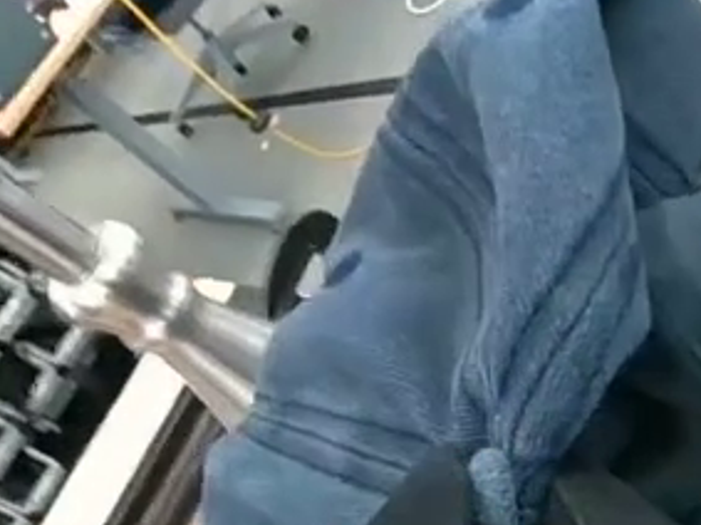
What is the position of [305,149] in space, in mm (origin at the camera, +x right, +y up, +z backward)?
(-133, 347, -2571)

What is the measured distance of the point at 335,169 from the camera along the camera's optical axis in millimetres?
2393

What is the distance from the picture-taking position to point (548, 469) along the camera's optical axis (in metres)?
0.092

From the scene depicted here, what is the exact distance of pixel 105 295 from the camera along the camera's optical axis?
0.883 ft

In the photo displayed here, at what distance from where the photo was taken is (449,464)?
0.095 metres

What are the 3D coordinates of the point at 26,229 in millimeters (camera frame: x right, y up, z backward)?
(-101, 10, -261)

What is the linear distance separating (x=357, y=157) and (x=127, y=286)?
209.5 centimetres

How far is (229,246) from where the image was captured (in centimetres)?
255.7

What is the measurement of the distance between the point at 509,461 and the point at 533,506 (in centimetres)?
1.0

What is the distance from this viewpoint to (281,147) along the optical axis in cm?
269.6

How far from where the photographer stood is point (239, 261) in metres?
2.471

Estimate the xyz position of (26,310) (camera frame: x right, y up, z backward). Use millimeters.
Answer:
(-836, -129, -2142)

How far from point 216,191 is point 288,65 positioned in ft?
1.726

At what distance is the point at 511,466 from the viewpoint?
0.321 feet

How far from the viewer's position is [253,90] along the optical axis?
3.016 meters

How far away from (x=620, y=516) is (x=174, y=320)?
0.744 ft
